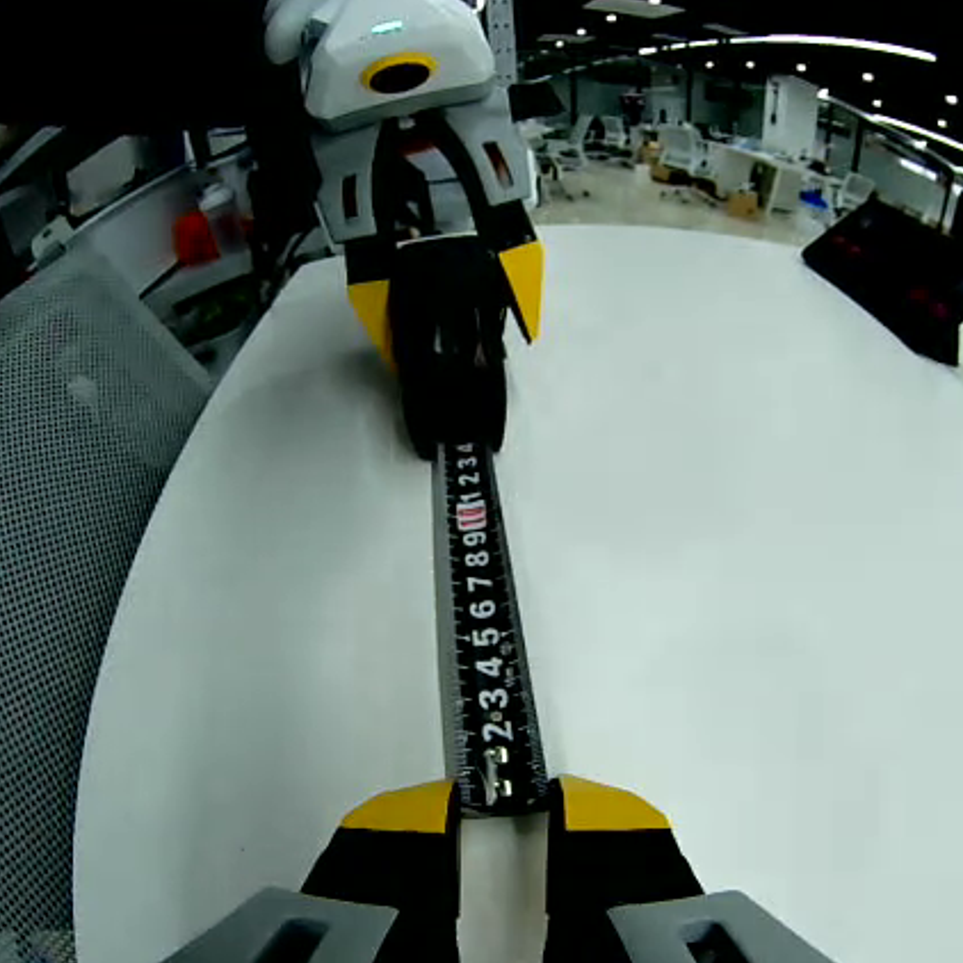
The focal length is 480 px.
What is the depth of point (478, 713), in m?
0.129
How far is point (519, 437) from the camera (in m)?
0.210
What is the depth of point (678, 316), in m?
0.278
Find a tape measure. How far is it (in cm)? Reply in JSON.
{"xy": [496, 758], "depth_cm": 11.9}
